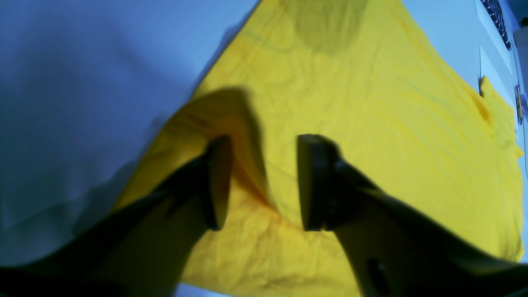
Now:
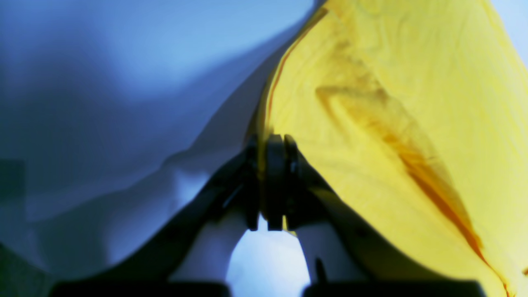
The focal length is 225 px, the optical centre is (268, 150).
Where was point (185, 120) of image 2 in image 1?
out of view
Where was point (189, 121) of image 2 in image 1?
out of view
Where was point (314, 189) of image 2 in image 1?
on the gripper
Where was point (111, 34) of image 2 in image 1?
out of view
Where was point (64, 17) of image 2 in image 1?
out of view
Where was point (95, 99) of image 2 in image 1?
out of view
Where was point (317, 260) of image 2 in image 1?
on the gripper
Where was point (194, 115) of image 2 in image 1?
out of view
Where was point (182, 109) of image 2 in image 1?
out of view
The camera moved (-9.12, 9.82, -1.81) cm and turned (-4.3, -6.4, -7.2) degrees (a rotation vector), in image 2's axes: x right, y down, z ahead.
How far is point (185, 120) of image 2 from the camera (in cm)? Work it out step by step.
Same point in image 1: out of view, so can't triangulate
Depth by eye ≈ 12.7 cm
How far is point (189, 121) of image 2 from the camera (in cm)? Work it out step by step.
Same point in image 1: out of view, so can't triangulate
Depth by eye ≈ 12.8 cm
